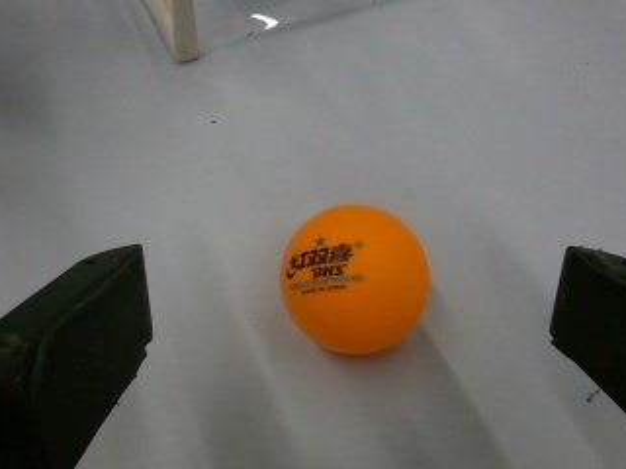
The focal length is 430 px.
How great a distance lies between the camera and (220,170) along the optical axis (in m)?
0.155

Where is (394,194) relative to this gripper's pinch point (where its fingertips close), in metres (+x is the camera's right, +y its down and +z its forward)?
(0.020, -0.021, 0.040)

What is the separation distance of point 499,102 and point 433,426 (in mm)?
131

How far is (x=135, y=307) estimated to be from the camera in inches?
3.10

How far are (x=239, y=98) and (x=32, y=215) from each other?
0.087 meters

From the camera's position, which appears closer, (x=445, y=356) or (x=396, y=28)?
(x=445, y=356)

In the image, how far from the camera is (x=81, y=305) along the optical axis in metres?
0.064

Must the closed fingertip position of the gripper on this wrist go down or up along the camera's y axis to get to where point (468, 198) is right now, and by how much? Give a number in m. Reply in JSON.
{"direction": "up", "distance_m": 0.019}

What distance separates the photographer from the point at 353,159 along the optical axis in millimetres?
159

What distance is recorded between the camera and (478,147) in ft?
0.537

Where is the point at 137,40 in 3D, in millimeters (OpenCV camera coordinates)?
(-78, -87, 189)

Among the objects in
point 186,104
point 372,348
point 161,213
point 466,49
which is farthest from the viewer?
point 466,49

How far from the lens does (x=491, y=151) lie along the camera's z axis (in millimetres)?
163

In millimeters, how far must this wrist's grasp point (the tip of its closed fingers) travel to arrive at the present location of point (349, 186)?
47

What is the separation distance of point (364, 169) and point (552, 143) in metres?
0.076

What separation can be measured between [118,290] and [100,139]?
108 millimetres

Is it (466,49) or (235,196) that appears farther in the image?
(466,49)

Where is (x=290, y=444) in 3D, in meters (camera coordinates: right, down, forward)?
(-0.006, 0.056, 0.112)

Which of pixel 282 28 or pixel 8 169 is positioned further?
pixel 282 28

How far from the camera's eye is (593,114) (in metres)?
0.174

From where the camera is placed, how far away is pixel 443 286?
13.5cm

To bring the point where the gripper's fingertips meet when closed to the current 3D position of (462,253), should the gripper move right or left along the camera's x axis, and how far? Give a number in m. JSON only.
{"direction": "right", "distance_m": 0.041}

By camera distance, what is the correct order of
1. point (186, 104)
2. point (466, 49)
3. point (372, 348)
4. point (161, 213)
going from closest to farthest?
1. point (372, 348)
2. point (161, 213)
3. point (186, 104)
4. point (466, 49)

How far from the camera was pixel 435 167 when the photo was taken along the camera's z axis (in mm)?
158

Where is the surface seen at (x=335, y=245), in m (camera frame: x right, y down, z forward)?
(0.005, 0.002, 0.099)

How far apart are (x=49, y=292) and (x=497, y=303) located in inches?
4.72
